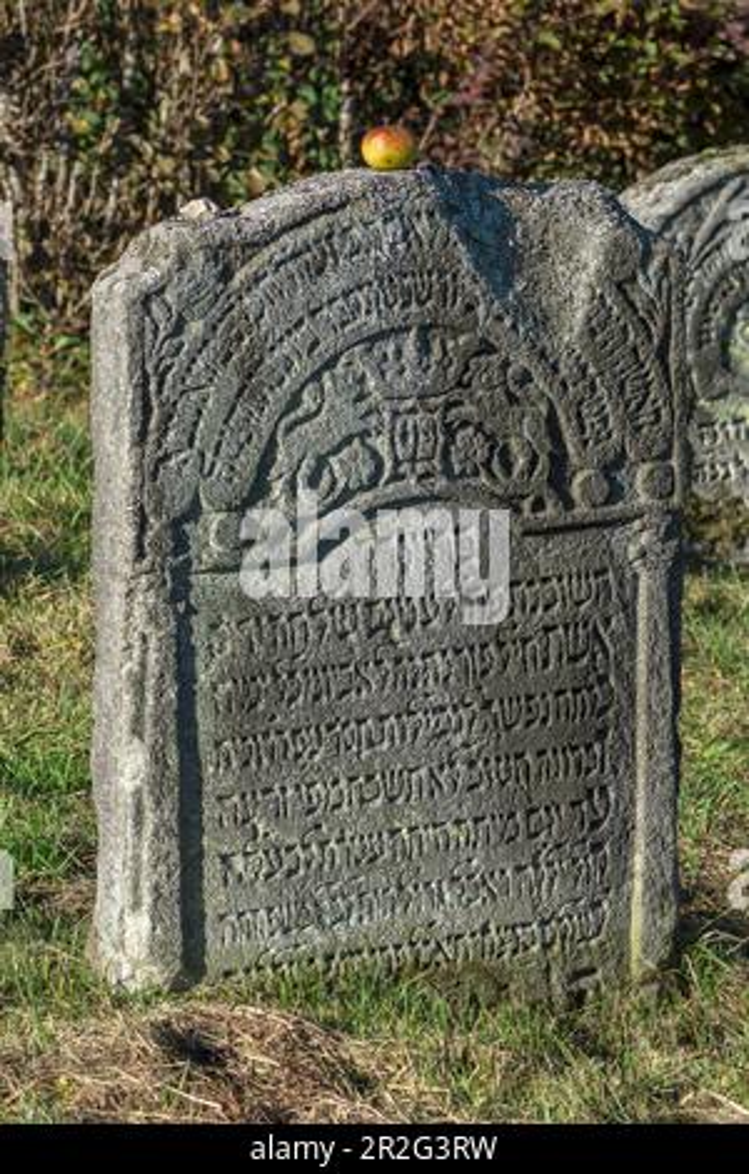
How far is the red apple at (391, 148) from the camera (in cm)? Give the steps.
Opposite edges: (360, 148), (415, 148)
Real span ≈ 12.9 cm
Span in pixels = 415 - 360 = 55 px
Focal length ≈ 2770 px
Distance = focal length · real span / span in pixels = 2770 · 12.9 / 55 = 649.7 cm
